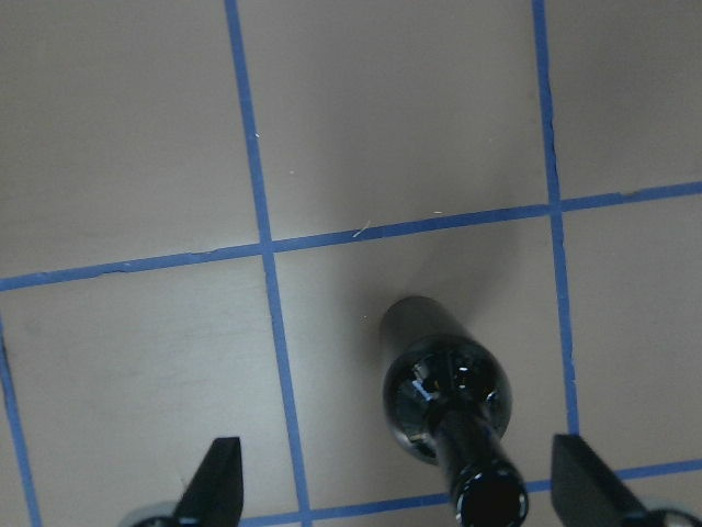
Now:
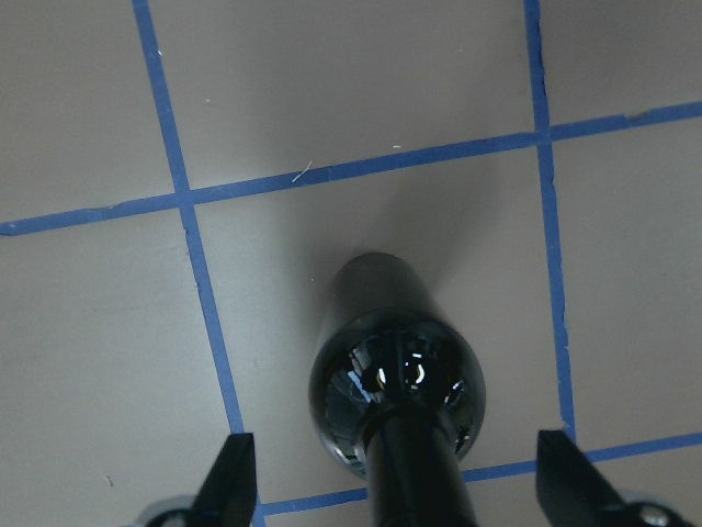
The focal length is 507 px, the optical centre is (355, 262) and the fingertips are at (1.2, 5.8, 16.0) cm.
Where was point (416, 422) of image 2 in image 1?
[466, 414]
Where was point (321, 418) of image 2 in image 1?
[393, 415]
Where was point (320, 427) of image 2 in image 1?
[392, 422]
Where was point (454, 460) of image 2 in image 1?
[498, 439]
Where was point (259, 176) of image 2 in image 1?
[327, 231]
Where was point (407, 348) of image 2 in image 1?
[456, 363]
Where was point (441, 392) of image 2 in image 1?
[480, 396]
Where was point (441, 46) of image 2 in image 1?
[475, 136]
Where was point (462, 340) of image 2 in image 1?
[495, 360]
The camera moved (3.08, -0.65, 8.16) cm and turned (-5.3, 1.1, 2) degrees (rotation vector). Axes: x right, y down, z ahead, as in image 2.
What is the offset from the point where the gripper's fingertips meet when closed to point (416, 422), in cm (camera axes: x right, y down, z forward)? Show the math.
In image 1: (466, 414)
Lens distortion: small
Without the rotation = (466, 414) rotated by (5.3, -1.1, -2) degrees = (458, 360)
Disparity in y = 360 − 422 = -62 px
Pixels from centre = 360 − 262 = 98 px
Depth = (focal length × move down − pixels from centre × move ahead) ÷ disparity = (507 × (-0.65) − 98 × 8.16) ÷ (-62) = (-329.55 − 799.68) ÷ (-62) = -1129.23 ÷ (-62) = 18.2 cm
Right of the camera = (x − centre x) × depth ÷ focal length = (416 − 355) × 18.2 ÷ 507 = 2.2 cm
Down from the camera = (y − centre y) × depth ÷ focal length = (422 − 262) × 18.2 ÷ 507 = 5.7 cm
From the fingertips = (right, down, depth) − fingertips = (2.2, 5.7, 18.2) − (1.2, 5.8, 16.0) = (1.0, -0.1, 2.2) cm
If I closed now, would that point be between the fingertips? no
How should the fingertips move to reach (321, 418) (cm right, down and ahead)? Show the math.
In image 1: (393, 415)
Lens distortion: small
Without the rotation = (393, 415) rotated by (5.3, -1.1, -2) degrees = (387, 364)
Disparity in x = 387 − 321 = 66 px
Pixels from centre = 387 − 355 = 32 px
Depth = (focal length × move right − pixels from centre × move ahead) ÷ disparity = (507 × 3.08 − 32 × 8.16) ÷ 66 = (1561.56 − 261.12) ÷ 66 = 1300.44 ÷ 66 = 19.7 cm
Right of the camera = (x − centre x) × depth ÷ focal length = (321 − 355) × 19.7 ÷ 507 = -1.3 cm
Down from the camera = (y − centre y) × depth ÷ focal length = (418 − 262) × 19.7 ÷ 507 = 6.1 cm
From the fingertips = (right, down, depth) − fingertips = (-1.3, 6.1, 19.7) − (1.2, 5.8, 16.0) = (-2.5, 0.3, 3.7) cm
If I closed now, would that point be between the fingertips? no
